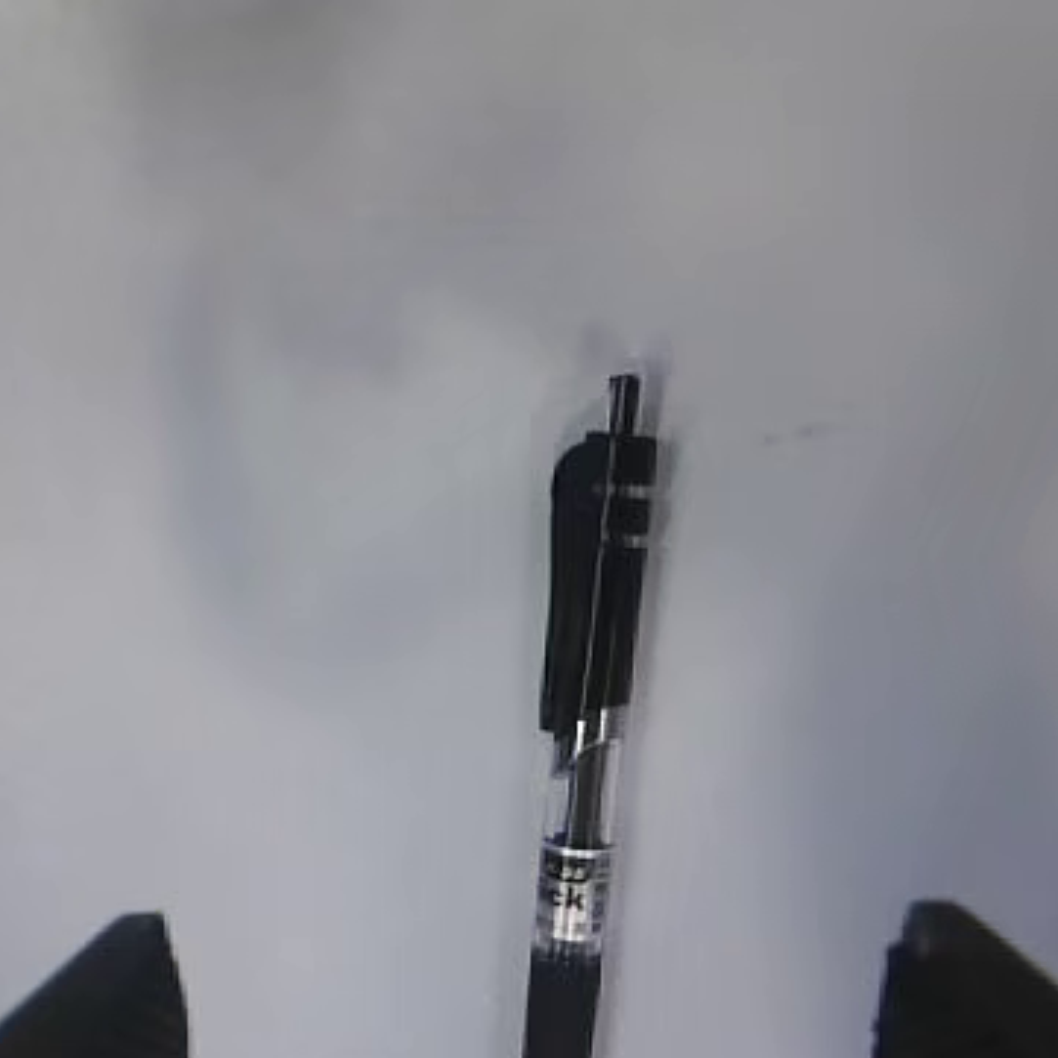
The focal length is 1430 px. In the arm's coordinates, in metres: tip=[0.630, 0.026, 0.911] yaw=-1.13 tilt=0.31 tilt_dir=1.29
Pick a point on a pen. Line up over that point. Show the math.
Pen: at (605, 476)
Spot straight below the gripper: (676, 648)
Gap right in the picture ≈ -0.011 m
Gap up in the picture ≈ 0.028 m
Picture right, in the arm's axes = (cos(yaw), sin(yaw)) = (cos(-1.13), sin(-1.13)) = (0.427, -0.904)
Picture up, in the arm's axes = (-sin(yaw), cos(yaw)) = (0.904, 0.427)
Move = gap right × picture right + gap up × picture up = -0.011 × (0.427, -0.904) + 0.028 × (0.904, 0.427) = (0.021, 0.022) m
Goal = tip + move = (0.630, 0.026) + (0.021, 0.022) = (0.651, 0.048) m
Length of the move = √(0.021² + 0.022²) = 0.030 m
Lined up already (within 0.02 m)? 0.030 ≥ 0.02, so no
